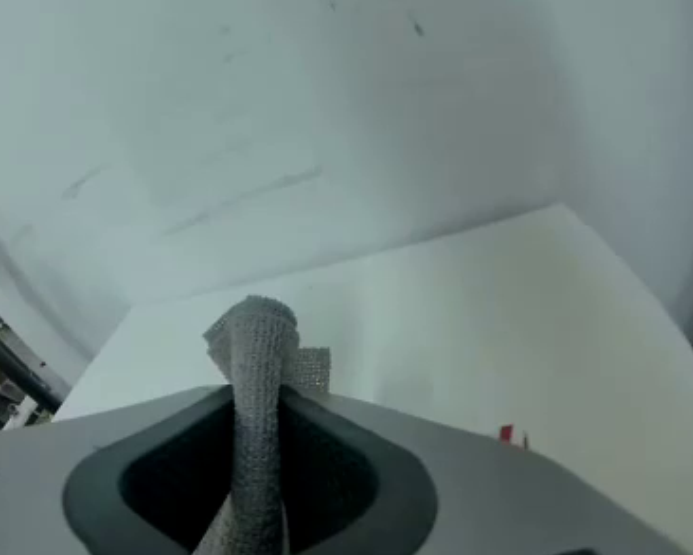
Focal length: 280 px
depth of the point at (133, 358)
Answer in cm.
36.1 centimeters
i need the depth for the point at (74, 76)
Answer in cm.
22.0 centimeters
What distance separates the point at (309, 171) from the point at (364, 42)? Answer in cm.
15.8 centimeters
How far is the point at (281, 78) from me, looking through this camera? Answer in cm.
27.1 centimeters
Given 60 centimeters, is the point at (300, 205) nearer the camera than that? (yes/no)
yes
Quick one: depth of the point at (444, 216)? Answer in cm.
37.0 centimeters
